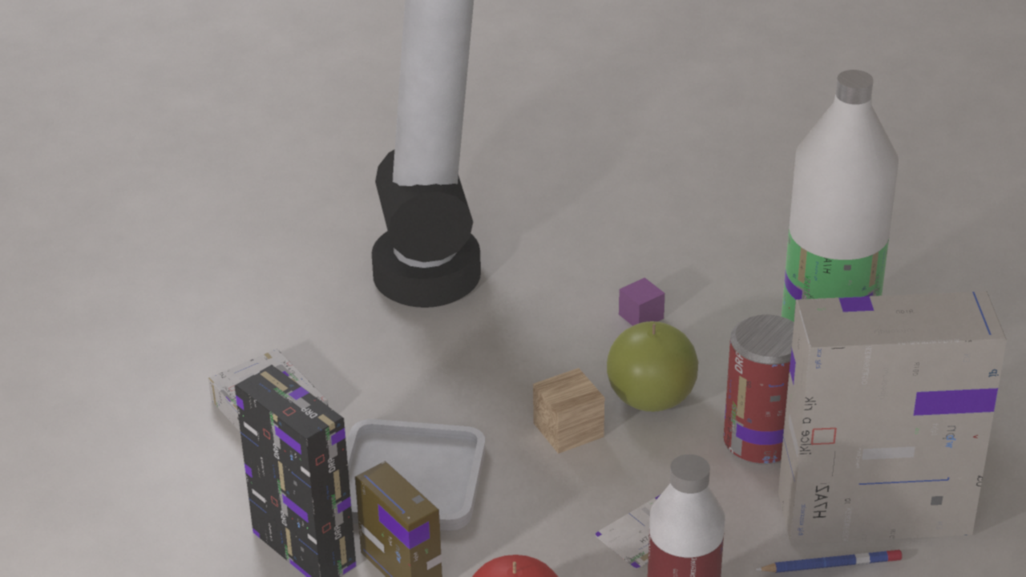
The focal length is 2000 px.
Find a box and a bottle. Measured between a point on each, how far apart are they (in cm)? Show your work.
Box: pixel (397, 525), depth ≈ 159.5 cm
Bottle: pixel (686, 524), depth ≈ 152.0 cm
Difference in the image plane ≈ 22.4 cm
Depth difference = 159.5 - 152.0 = 7.5 cm
Distance = √(difference in the image plane² + depth difference²) = √(22.4² + 7.5²) = 23.6 cm
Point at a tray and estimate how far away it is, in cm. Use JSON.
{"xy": [422, 462], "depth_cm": 176.2}
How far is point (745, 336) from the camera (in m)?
1.707
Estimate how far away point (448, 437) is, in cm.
178.6
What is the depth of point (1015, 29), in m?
2.355
